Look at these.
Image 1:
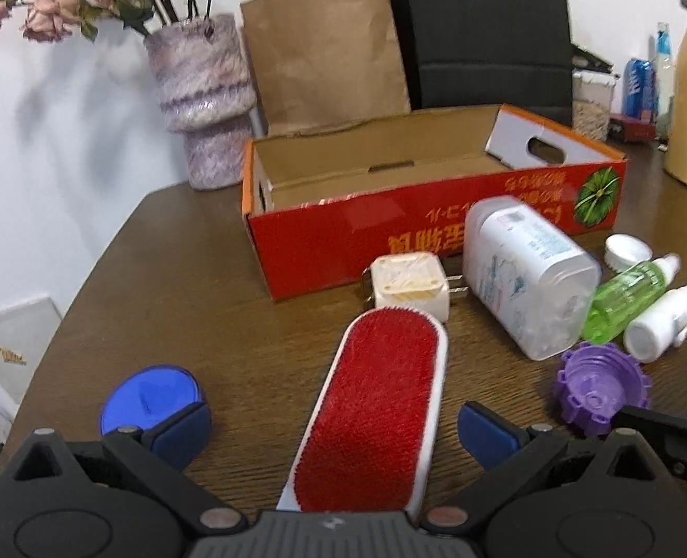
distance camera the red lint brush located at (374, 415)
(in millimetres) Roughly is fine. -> about 155 mm
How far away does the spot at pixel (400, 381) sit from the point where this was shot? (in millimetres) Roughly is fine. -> about 168 mm
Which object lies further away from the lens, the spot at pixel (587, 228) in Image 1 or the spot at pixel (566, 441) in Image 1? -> the spot at pixel (587, 228) in Image 1
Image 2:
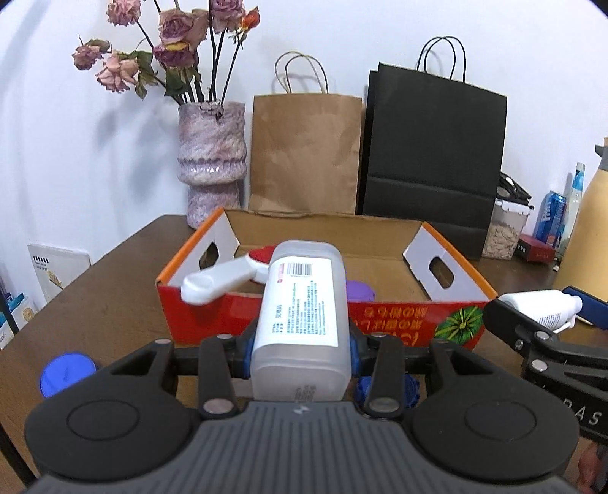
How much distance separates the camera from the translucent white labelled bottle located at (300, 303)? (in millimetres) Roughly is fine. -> about 117 mm
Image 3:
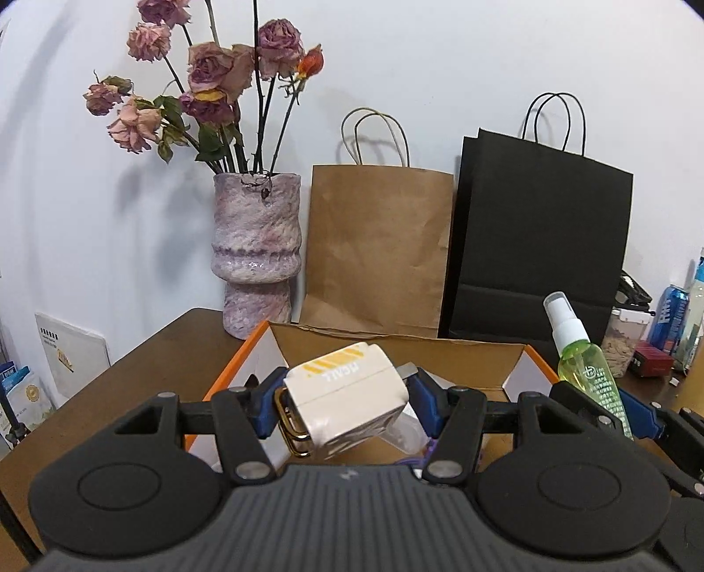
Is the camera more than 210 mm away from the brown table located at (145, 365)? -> yes
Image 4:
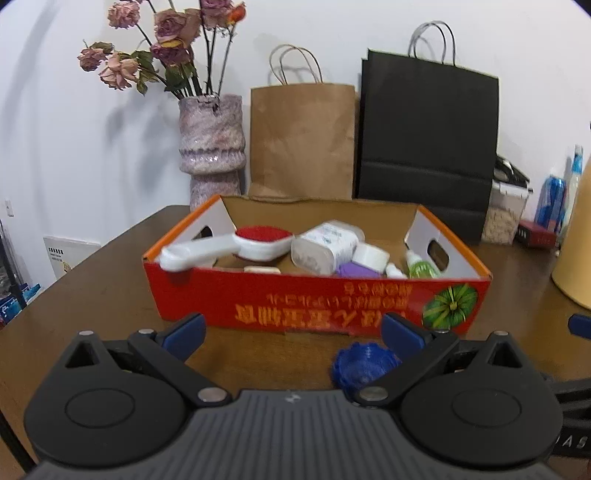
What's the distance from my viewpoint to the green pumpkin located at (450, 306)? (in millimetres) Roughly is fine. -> about 222 mm
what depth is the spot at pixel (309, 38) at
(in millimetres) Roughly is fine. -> about 444 mm
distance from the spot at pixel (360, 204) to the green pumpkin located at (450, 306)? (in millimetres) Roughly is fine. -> about 233 mm
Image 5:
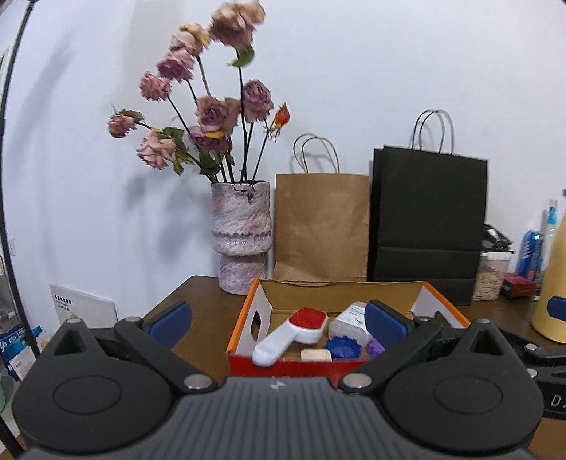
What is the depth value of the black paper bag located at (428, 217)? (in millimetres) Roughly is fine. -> about 491 mm
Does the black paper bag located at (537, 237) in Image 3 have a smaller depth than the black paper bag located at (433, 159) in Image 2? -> yes
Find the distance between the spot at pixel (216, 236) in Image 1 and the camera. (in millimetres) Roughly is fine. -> about 383 mm
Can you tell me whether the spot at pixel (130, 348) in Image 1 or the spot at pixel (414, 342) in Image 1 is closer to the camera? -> the spot at pixel (414, 342) in Image 1
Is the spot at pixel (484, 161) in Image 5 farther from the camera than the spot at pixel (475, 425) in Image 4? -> yes
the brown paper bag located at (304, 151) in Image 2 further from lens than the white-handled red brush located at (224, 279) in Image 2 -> yes
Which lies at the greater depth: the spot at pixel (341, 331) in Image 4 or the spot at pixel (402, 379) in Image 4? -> the spot at pixel (341, 331) in Image 4
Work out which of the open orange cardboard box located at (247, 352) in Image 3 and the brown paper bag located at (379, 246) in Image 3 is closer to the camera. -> the open orange cardboard box
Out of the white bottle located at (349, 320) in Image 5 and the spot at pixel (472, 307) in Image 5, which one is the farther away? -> the spot at pixel (472, 307) in Image 5
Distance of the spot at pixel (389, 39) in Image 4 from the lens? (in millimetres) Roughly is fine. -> about 417 mm
